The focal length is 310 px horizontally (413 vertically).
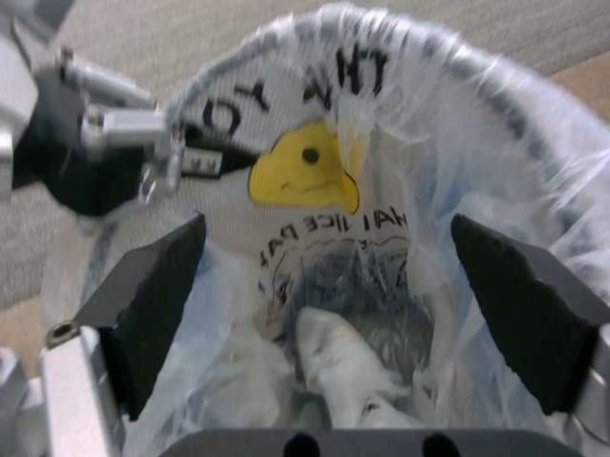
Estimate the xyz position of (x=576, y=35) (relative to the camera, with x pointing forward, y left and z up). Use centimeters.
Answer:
(76.2, -68.9, 36.3)

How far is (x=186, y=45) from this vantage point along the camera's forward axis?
902 millimetres

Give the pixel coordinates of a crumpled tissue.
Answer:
(343,367)

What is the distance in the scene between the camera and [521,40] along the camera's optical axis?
0.781 meters

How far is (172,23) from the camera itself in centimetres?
95.4

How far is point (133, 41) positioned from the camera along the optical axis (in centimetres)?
93.4

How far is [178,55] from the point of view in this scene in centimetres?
88.7

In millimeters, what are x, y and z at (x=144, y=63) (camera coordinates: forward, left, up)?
(881, 468, 357)

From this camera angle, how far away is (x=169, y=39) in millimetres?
920

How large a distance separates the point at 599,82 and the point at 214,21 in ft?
3.295

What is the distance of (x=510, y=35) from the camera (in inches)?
31.37

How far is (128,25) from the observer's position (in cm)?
96.8
